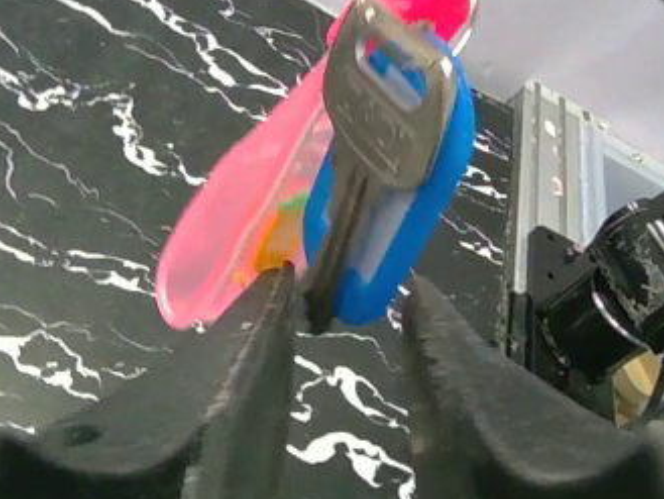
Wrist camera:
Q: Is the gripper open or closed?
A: Partly open
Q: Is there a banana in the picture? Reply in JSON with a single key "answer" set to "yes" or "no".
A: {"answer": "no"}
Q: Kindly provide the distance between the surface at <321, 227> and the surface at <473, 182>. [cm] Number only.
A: 52.2
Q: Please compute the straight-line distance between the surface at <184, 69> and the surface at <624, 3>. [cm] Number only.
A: 38.8
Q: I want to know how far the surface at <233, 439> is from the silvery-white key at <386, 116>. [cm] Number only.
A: 4.3
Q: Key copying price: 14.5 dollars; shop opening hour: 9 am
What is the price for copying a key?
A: Copying a key costs 14.5 dollars.
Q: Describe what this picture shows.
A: A metal key with blue and pink tags hangs by the dark fingers of a gripper, above a black surface with white marble-like veins.
